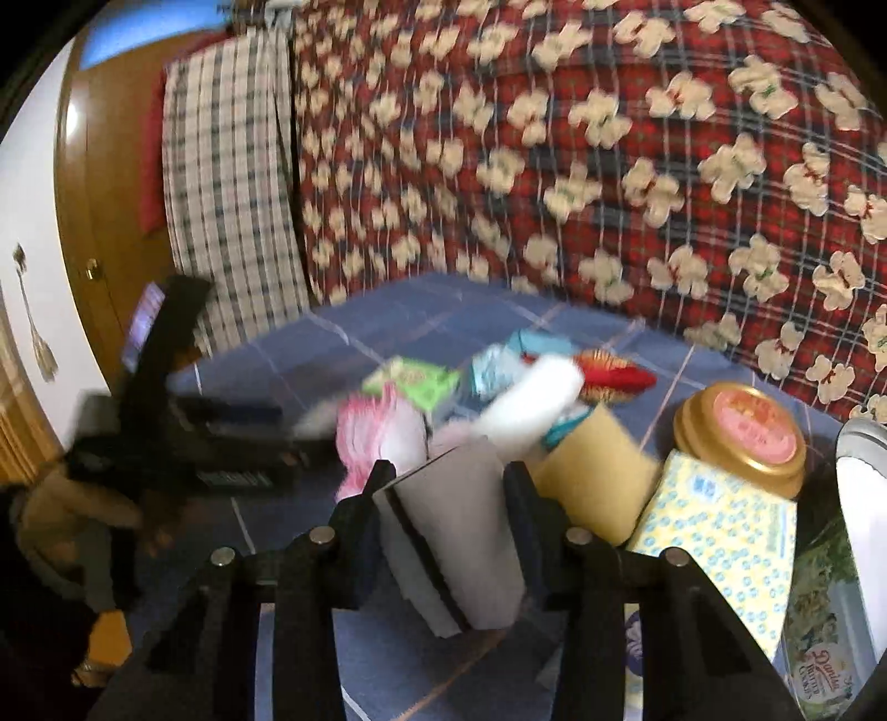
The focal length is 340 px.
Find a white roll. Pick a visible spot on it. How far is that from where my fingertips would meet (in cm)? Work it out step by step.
Where the fingertips would meet: pixel (450, 475), depth ~ 12.9 cm
White roll: pixel (525, 411), depth ~ 18.3 cm
Forward = object depth - fingertip depth = 18.3 - 12.9 = 5.4 cm
Right of the fingertips ~ 4.2 cm
Down from the fingertips ~ -2.0 cm
Total distance = sqrt(forward**2 + right**2 + down**2) = sqrt(5.4**2 + 4.2**2 + (-2.0)**2) = 7.1 cm
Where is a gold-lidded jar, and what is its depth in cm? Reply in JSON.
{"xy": [731, 426], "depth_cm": 16.1}
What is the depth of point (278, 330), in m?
0.426
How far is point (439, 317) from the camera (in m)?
0.424
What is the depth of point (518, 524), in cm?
9.4
